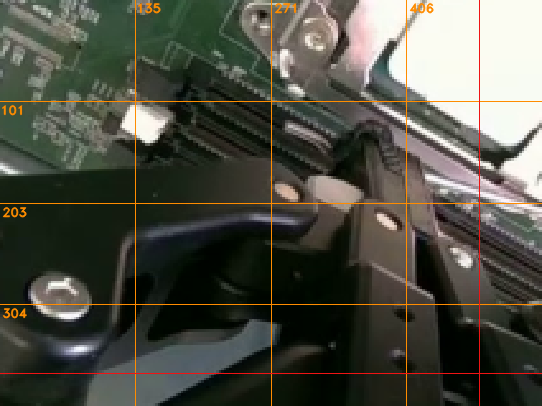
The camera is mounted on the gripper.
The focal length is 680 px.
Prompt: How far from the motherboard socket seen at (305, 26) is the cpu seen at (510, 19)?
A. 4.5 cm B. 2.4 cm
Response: A.

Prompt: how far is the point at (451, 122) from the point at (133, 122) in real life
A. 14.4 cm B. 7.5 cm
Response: B.

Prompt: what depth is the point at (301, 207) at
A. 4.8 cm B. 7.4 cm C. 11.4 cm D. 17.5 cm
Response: C.

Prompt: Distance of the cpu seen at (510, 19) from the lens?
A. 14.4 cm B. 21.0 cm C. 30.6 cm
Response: A.

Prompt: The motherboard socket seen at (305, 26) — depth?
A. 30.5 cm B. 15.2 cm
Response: B.

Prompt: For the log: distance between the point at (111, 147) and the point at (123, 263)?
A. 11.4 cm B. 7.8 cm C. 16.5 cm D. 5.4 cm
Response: B.

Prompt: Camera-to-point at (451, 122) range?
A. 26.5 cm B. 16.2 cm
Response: B.

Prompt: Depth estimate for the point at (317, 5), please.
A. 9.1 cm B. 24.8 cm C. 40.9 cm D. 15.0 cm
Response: D.

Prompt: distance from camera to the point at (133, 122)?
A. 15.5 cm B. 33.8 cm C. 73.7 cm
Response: A.

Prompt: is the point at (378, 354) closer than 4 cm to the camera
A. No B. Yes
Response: A.

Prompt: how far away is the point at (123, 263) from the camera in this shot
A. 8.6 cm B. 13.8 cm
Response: A.

